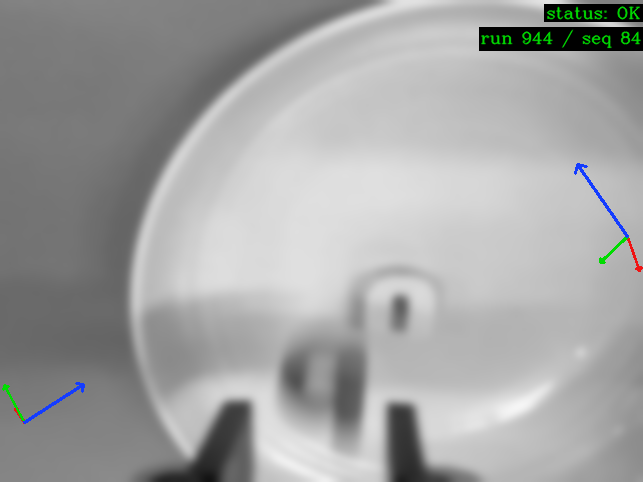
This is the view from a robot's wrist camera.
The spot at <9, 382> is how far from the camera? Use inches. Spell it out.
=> nine inches
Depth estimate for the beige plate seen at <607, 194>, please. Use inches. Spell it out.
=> eight inches
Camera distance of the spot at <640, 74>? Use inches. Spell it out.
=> seven inches
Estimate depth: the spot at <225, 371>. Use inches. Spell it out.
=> nine inches
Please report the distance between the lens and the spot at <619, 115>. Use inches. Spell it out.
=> seven inches
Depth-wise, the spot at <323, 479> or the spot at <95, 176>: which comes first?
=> the spot at <95, 176>
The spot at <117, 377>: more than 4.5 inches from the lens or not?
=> yep
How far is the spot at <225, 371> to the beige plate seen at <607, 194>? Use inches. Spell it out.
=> six inches
